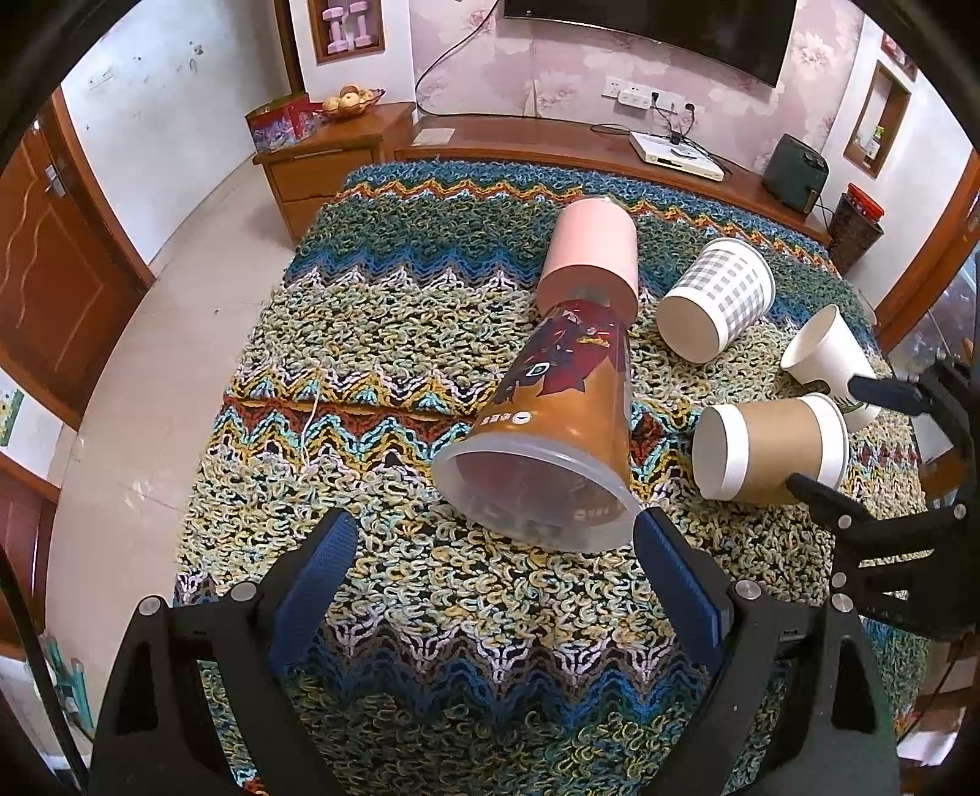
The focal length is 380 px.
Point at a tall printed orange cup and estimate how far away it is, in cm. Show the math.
Pixel: (515, 485)
Edges: (525, 344), (540, 545)
Span in the image = √((540 − 525)² + (545 − 344)²) = 202 px
Real span ≈ 10.3 cm
Depth = focal length × real span ÷ span in the image = 380 × 10.3 ÷ 202 = 19.4 cm
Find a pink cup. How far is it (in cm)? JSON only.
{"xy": [590, 261], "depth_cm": 20.2}
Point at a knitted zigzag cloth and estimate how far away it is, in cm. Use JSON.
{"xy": [471, 659], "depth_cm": 16.2}
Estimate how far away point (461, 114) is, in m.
1.205
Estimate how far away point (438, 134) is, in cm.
109.2
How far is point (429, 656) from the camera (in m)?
0.162
